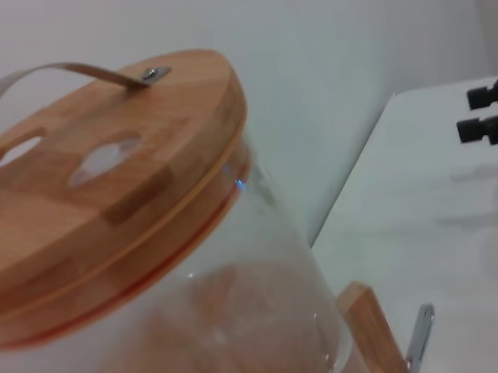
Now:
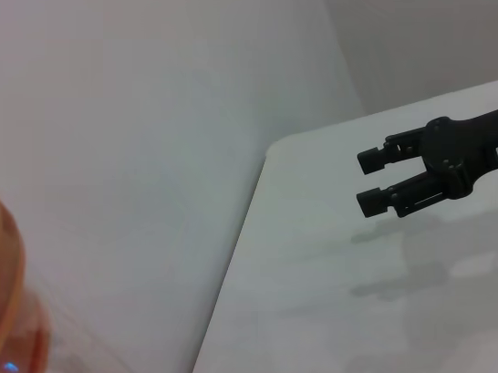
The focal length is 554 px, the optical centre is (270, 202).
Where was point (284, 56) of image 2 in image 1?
[419, 12]
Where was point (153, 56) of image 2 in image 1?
[305, 0]
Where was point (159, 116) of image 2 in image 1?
[302, 52]
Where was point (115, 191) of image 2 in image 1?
[261, 109]
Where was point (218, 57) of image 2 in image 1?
[358, 6]
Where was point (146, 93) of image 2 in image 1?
[295, 31]
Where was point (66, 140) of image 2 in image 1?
[232, 61]
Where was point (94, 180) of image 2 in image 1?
[248, 96]
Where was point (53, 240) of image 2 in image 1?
hidden
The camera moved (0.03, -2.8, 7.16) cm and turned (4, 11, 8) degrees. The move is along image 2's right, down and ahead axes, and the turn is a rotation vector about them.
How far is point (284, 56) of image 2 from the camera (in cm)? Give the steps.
Same point in image 1: (419, 12)
Lens distortion: small
With the camera's turn undone = (419, 12) rotated by (-4, -11, -8) degrees = (284, 48)
Shift in y = 48 - 56 = -8 px, too small to triangulate
Depth by eye ≈ 63.5 cm
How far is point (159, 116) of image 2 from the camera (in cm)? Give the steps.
Same point in image 1: (302, 52)
Lens distortion: small
With the camera's turn undone = (302, 52) rotated by (-4, -11, -8) degrees = (177, 96)
Shift in y = 96 - 116 = -20 px
Pixels from centre = 96 - 202 = -106 px
Depth = (focal length · move down - pixels from centre · move ahead) / shift = (554 · (-2.8) - (-106) · 7.16) / (-20) = (-1551.2 - (-758.96)) / (-20) = -792.24 / (-20) = 39.6 cm
